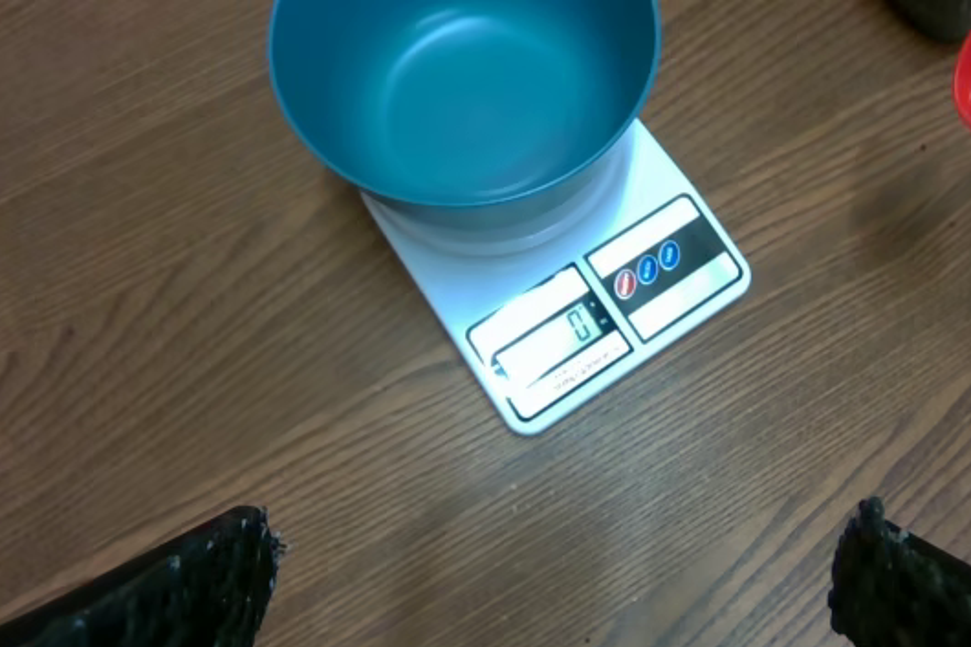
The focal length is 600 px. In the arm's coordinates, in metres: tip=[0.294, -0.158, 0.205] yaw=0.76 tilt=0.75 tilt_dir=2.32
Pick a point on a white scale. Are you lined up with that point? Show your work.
White scale: pixel (568, 296)
Going straight down, the gripper lands at: (557, 519)
Error right in the image ≈ 0.004 m
Error up in the image ≈ 0.110 m
Image right, in the arm's axes = (cos(yaw), sin(yaw)) = (cos(0.76), sin(0.76)) = (0.725, 0.689)
Image up, in the arm's axes = (-sin(yaw), cos(yaw)) = (-0.689, 0.725)
Move = error right × image right + error up × image up = 0.004 × (0.725, 0.689) + 0.110 × (-0.689, 0.725) = (-0.073, 0.083) m
New position = tip + move = (0.294, -0.158) + (-0.073, 0.083) = (0.221, -0.075) m
Distance to move = √((-0.073)² + 0.083²) = 0.111 m
Lined up (within 0.02 m)? 0.111 ≥ 0.02, so no
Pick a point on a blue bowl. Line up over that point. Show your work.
Blue bowl: pixel (458, 99)
Going straight down, the gripper lands at: (557, 519)
Error right in the image ≈ -0.054 m
Error up in the image ≈ 0.210 m
Image right, in the arm's axes = (cos(yaw), sin(yaw)) = (cos(0.76), sin(0.76)) = (0.725, 0.689)
Image up, in the arm's axes = (-sin(yaw), cos(yaw)) = (-0.689, 0.725)
Move = error right × image right + error up × image up = -0.054 × (0.725, 0.689) + 0.210 × (-0.689, 0.725) = (-0.184, 0.115) m
New position = tip + move = (0.294, -0.158) + (-0.184, 0.115) = (0.110, -0.043) m
Distance to move = √((-0.184)² + 0.115²) = 0.217 m
Lined up to begin with (within 0.02 m)? 0.217 ≥ 0.02, so no
